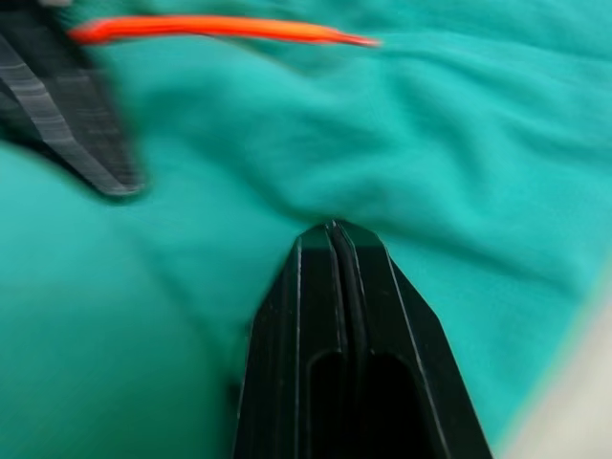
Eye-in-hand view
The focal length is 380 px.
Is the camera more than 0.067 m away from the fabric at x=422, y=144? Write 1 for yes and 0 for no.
1
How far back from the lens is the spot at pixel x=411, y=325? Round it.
~0.06 m.
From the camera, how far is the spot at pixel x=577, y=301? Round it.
~0.09 m.
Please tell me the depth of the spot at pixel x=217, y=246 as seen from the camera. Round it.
~0.09 m.
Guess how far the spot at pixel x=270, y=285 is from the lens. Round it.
~0.09 m.
